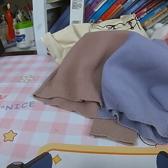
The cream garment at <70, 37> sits 18.5 inches from the camera.
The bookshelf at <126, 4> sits 19.3 inches from the camera.
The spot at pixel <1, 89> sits 14.5 inches from the camera.
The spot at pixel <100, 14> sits 20.5 inches from the camera.
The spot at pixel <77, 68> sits 12.3 inches from the camera.
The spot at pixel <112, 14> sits 20.1 inches from the camera.
